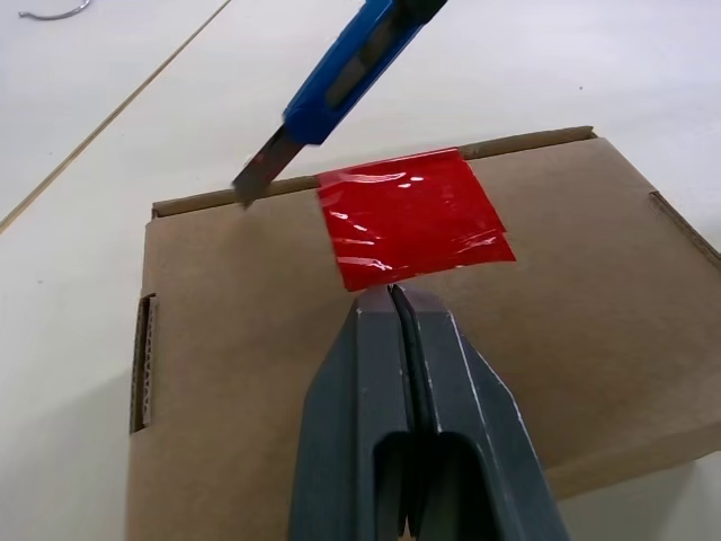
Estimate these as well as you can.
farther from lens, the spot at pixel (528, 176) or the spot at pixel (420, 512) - The spot at pixel (528, 176).
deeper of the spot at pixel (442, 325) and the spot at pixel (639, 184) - The spot at pixel (639, 184).
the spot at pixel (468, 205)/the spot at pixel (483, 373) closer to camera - The spot at pixel (483, 373).
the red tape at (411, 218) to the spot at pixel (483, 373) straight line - 7.0 centimeters.
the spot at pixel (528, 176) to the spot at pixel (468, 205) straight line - 2.5 centimeters.
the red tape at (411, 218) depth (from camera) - 12.8 centimeters.
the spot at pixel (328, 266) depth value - 11.6 centimeters.
